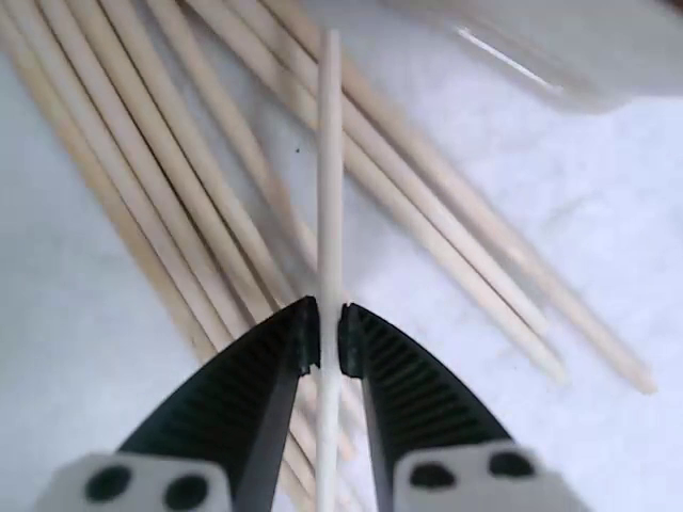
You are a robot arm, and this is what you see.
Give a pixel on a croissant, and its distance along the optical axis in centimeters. I can't see the croissant here.
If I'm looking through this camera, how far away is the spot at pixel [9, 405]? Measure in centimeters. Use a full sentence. The camera sees the spot at pixel [9, 405] at a depth of 16.1 cm.
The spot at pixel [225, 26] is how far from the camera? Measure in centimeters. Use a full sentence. Seen from the camera, the spot at pixel [225, 26] lies at a depth of 13.3 cm.
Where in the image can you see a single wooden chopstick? [331, 160]
